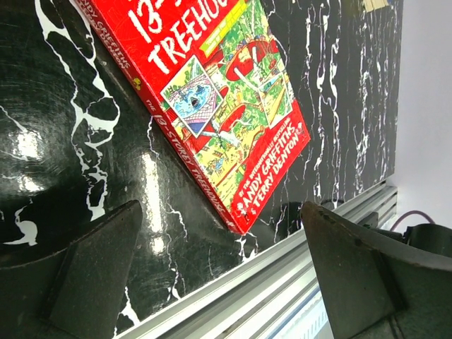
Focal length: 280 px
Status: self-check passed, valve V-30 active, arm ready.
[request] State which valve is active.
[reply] The active valve is V-30.
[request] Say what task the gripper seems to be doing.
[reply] Picking up or placing a book
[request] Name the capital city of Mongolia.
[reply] Ulaanbaatar
[request] After going 38 mm forward, am I still short of the aluminium rail located at (282, 289)? (yes/no)
[reply] no
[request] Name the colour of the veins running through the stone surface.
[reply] White
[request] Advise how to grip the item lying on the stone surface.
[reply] Hold its edges firmly without bending it
[request] Side of the aluminium rail located at (282, 289) with respect to the end effector: left or right? Tell me briefly.
[reply] Pretty sure it's right.
